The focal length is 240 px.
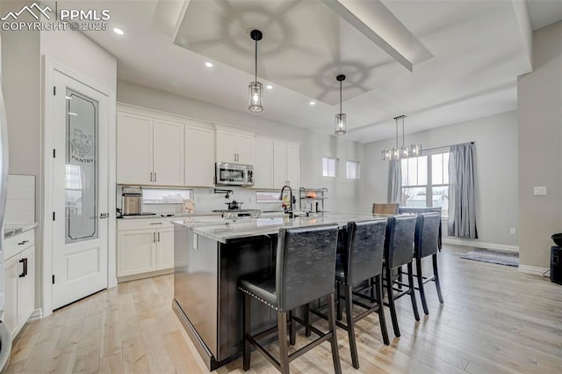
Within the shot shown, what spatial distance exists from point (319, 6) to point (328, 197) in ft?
17.9

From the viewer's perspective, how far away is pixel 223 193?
4.80 m

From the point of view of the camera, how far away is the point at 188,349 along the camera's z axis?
1.84m

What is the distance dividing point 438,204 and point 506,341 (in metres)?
5.17

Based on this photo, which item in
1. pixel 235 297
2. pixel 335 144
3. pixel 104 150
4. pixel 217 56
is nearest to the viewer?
pixel 235 297

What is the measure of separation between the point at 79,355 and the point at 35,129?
209 cm

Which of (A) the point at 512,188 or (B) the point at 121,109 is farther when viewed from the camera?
(A) the point at 512,188

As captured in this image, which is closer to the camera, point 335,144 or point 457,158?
point 457,158

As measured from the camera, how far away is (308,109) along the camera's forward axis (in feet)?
16.5

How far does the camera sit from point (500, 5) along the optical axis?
7.41 feet

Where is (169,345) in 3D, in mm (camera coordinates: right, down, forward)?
(-875, 1245, 1896)

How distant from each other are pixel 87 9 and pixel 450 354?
4376mm

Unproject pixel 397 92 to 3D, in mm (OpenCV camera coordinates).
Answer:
(2015, -1627, 4168)

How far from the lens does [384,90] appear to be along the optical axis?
4078 millimetres

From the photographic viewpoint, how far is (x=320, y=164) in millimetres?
6785

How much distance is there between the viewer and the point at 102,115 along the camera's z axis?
118 inches

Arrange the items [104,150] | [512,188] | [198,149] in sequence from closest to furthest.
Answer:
[104,150] < [198,149] < [512,188]

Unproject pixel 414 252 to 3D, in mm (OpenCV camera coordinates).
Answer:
(1414, 691, 2559)

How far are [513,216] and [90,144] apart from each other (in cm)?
773

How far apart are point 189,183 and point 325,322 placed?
3.05 metres

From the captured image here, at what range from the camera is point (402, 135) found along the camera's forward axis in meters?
7.05

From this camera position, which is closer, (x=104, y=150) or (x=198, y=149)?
(x=104, y=150)

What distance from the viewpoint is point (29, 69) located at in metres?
2.33
